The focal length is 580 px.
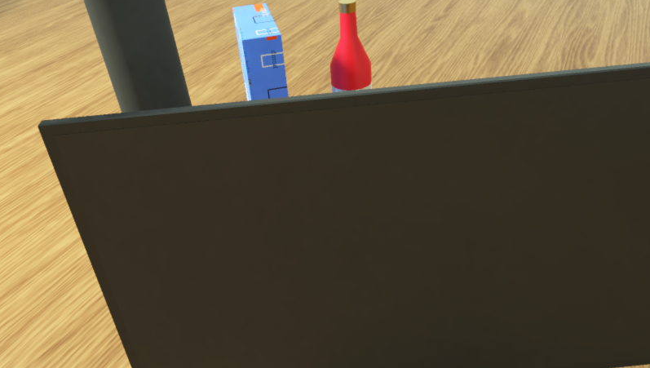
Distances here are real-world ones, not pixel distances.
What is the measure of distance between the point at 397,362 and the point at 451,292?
10.0cm

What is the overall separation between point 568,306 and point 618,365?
11.6 cm

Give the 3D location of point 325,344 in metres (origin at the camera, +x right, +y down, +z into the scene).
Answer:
(0.000, 0.151, 0.545)

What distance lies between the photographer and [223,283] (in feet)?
1.626

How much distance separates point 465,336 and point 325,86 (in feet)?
3.244

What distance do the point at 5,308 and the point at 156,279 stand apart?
20.18 inches

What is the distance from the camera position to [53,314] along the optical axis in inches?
33.29

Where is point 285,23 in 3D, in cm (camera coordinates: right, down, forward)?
(-12.8, -52.5, 190.0)

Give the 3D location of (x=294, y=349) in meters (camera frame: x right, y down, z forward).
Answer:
(-0.028, 0.156, 0.546)

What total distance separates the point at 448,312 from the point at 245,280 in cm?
18.9

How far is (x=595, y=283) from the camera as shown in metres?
0.525

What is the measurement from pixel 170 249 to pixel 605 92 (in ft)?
1.158

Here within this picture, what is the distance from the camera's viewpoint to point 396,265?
0.497m

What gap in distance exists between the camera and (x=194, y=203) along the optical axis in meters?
0.449

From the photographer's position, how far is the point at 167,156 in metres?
0.425

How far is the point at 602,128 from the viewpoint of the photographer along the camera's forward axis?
43.7cm

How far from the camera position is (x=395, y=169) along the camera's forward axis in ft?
1.457

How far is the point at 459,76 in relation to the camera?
1.445 meters
